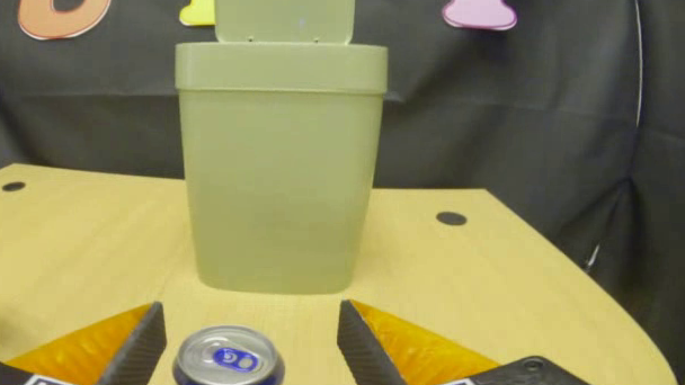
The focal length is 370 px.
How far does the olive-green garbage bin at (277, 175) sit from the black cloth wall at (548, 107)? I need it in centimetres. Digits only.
67.9

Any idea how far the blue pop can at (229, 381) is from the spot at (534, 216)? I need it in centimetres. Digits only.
84.5

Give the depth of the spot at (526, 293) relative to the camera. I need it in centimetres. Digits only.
40.9

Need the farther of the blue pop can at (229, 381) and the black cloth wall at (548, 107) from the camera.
black cloth wall

